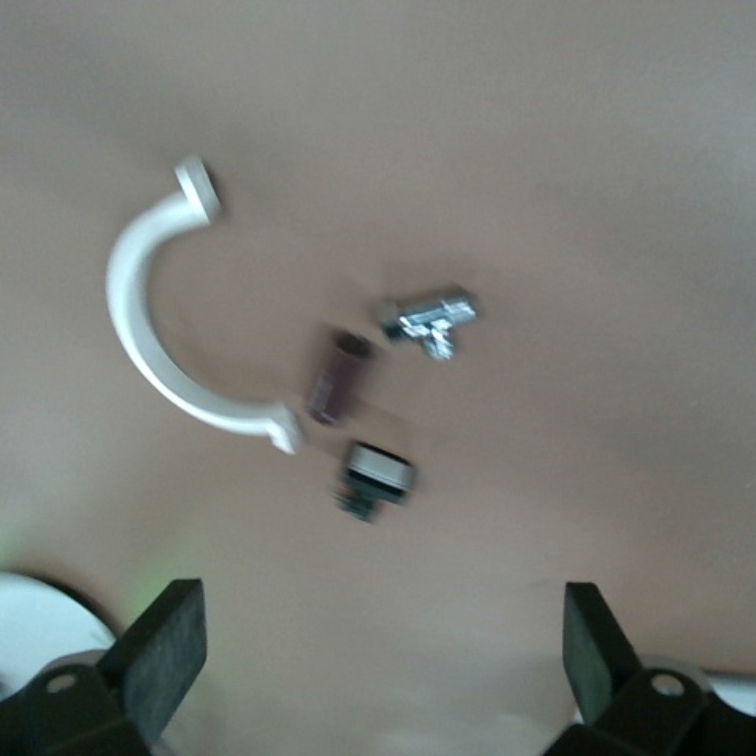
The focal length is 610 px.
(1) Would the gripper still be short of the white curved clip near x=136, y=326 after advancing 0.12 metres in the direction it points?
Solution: yes
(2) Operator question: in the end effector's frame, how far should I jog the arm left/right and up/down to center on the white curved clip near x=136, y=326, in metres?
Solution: 0.186 metres to the left; 0.079 metres up
